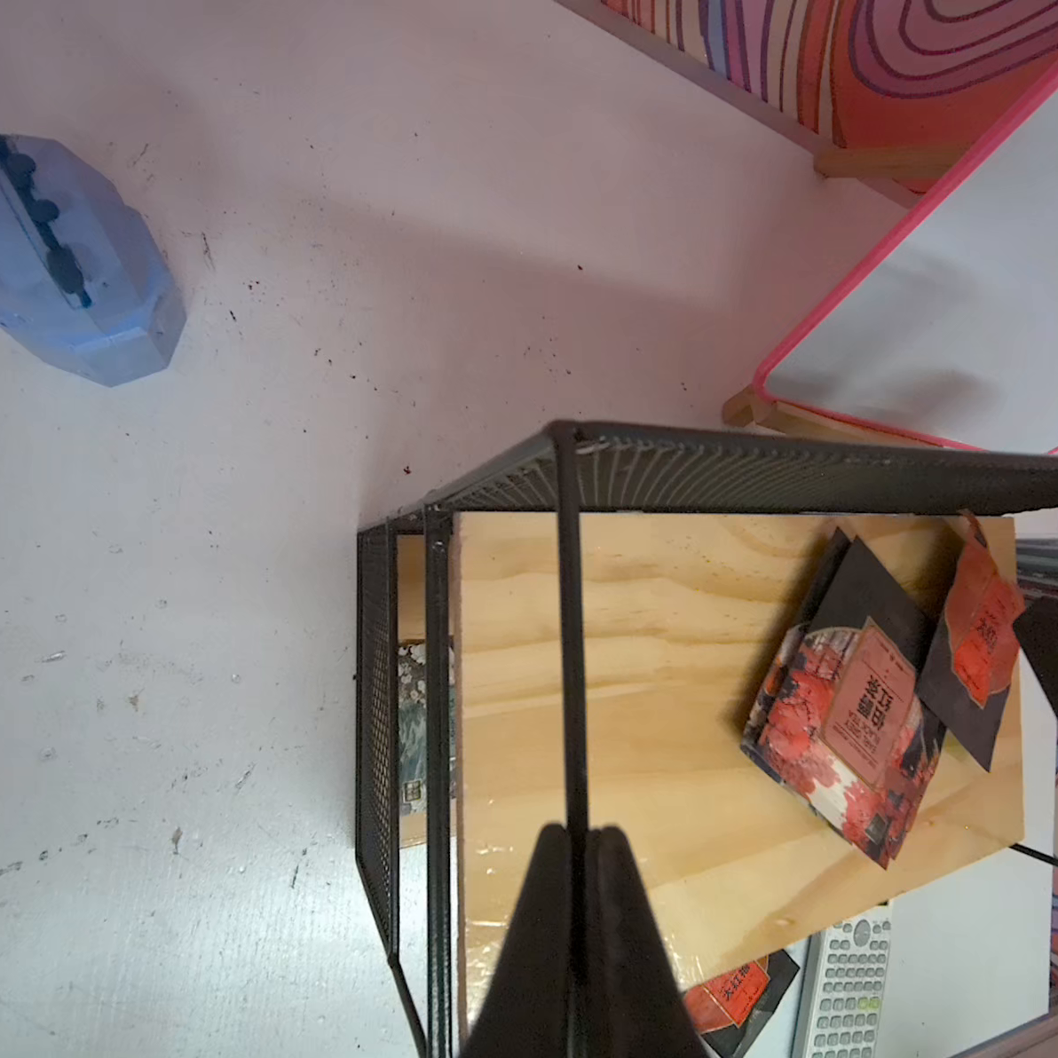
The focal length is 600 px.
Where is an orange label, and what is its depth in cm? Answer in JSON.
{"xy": [877, 685], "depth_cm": 23.5}
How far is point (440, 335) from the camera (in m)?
0.33
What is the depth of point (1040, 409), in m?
0.45
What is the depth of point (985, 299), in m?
0.34
